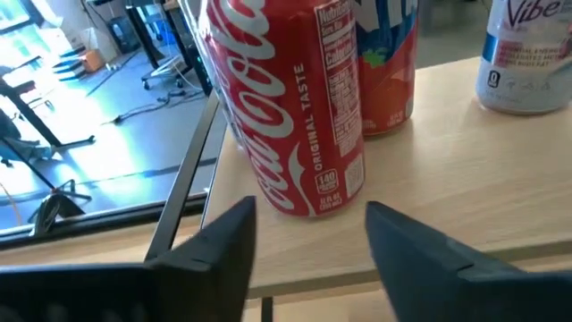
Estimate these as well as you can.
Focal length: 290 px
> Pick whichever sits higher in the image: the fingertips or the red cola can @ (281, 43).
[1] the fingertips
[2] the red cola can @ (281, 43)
[2] the red cola can @ (281, 43)
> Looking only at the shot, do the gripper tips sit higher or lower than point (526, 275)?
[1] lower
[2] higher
[2] higher
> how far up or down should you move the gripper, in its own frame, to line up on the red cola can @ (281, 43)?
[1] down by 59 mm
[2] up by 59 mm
[2] up by 59 mm
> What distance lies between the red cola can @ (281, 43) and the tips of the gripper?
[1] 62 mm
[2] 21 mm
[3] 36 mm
[1] 62 mm
